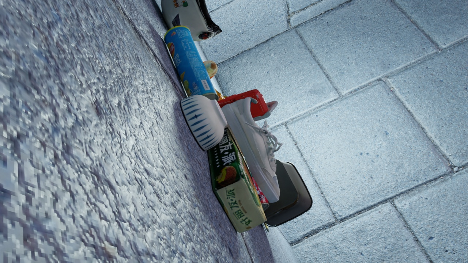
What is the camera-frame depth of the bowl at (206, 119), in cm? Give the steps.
Opposite edges: (191, 95), (216, 145)
Actual size across the line of sight ≈ 11.3 cm
Apparent size = sqrt((216 - 191)^2 + (145 - 95)^2) = 56 px
Focal length ≈ 340 px
Distance = focal length * actual size / apparent size = 340 * 11.3 / 56 = 68.6 cm
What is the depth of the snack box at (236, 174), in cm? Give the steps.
Opposite edges: (225, 128), (261, 224)
Actual size across the line of sight ≈ 21.4 cm
Apparent size = sqrt((261 - 225)^2 + (224 - 128)^2) = 103 px
Distance = focal length * actual size / apparent size = 340 * 21.4 / 103 = 70.6 cm
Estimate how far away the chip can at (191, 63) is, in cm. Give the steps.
Opposite edges: (179, 25), (211, 99)
Actual size across the line of sight ≈ 19.8 cm
Apparent size = sqrt((211 - 179)^2 + (99 - 25)^2) = 81 px
Distance = focal length * actual size / apparent size = 340 * 19.8 / 81 = 83.1 cm
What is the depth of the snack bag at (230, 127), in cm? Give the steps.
Opposite edges: (230, 102), (243, 157)
Actual size across the line of sight ≈ 19.5 cm
Apparent size = sqrt((243 - 230)^2 + (157 - 102)^2) = 57 px
Distance = focal length * actual size / apparent size = 340 * 19.5 / 57 = 116.3 cm
